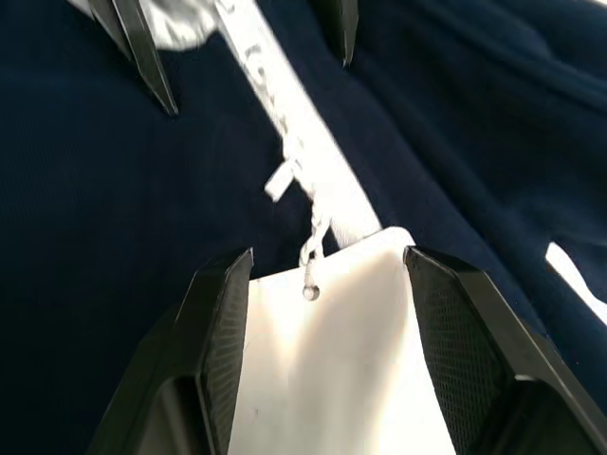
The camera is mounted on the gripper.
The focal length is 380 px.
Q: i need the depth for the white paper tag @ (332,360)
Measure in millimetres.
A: That's 99 millimetres.
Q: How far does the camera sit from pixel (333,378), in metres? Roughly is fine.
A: About 0.10 metres from the camera.
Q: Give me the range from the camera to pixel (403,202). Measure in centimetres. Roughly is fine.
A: Estimated at 12 centimetres.
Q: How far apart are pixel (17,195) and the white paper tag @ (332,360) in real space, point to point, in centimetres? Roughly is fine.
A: Just about 10 centimetres.
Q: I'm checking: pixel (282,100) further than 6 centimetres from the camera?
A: yes
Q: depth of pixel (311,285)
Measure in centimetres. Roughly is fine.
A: Approximately 10 centimetres.
